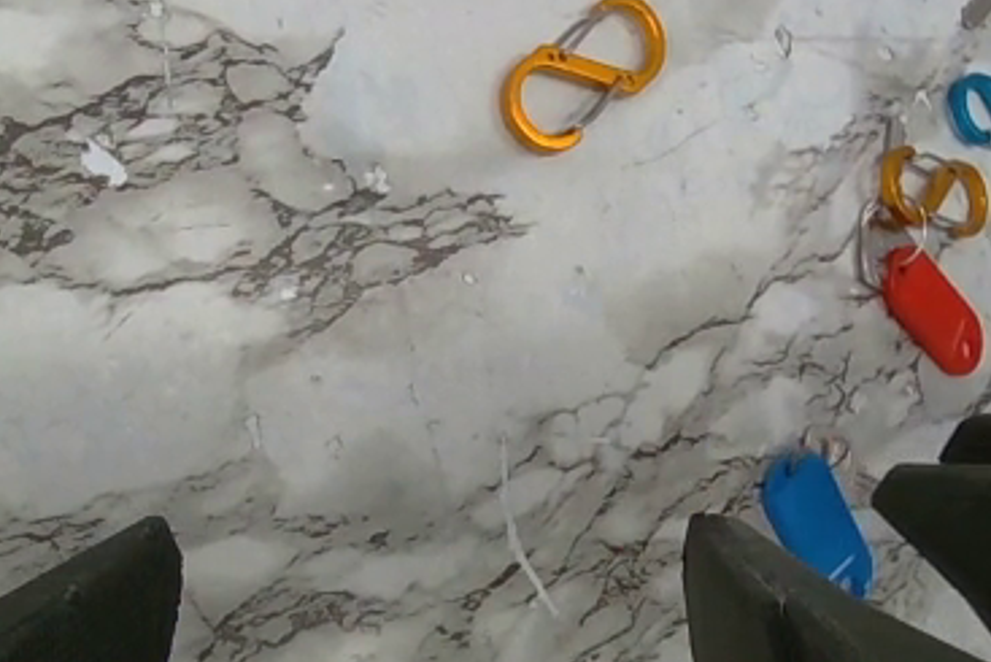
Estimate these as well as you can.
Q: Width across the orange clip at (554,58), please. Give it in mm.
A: 19mm.
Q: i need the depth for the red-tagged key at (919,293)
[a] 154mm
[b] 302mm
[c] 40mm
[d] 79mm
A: b
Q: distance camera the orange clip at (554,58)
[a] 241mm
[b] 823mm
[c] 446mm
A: a
